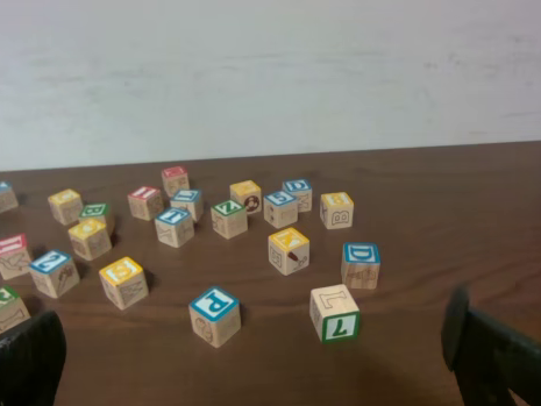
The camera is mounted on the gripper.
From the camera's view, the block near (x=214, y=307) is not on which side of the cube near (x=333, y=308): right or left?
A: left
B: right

B: right

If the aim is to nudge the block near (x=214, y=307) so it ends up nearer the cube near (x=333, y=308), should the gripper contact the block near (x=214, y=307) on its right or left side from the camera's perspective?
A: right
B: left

B: left

